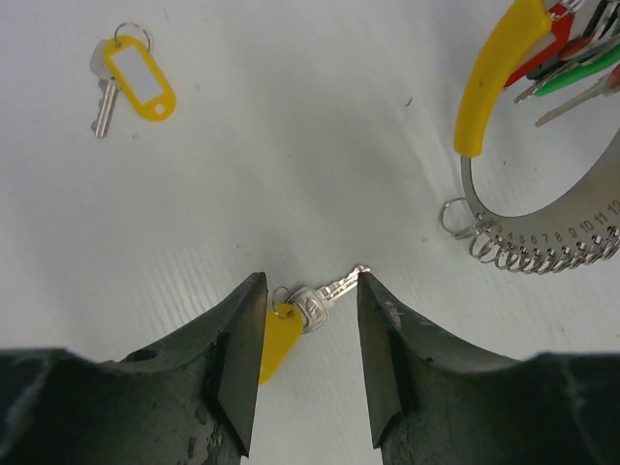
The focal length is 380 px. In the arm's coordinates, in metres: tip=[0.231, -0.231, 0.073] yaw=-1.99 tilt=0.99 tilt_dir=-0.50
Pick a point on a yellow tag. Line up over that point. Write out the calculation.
Yellow tag: pixel (145, 86)
Where the gripper would land: (297, 277)
Offset right in the picture ≈ -0.082 m
Offset up in the picture ≈ 0.103 m
Picture right, in the arm's axes = (cos(yaw), sin(yaw)) = (cos(-1.99), sin(-1.99)) = (-0.407, -0.913)
Picture up, in the arm's axes = (-sin(yaw), cos(yaw)) = (0.913, -0.407)
Move = offset right × picture right + offset up × picture up = -0.082 × (-0.407, -0.913) + 0.103 × (0.913, -0.407) = (0.127, 0.033) m
Target = tip + move = (0.231, -0.231) + (0.127, 0.033) = (0.358, -0.198) m
Distance to move = √(0.127² + 0.033²) = 0.131 m
Lined up already (within 0.02 m)? 0.131 ≥ 0.02, so no
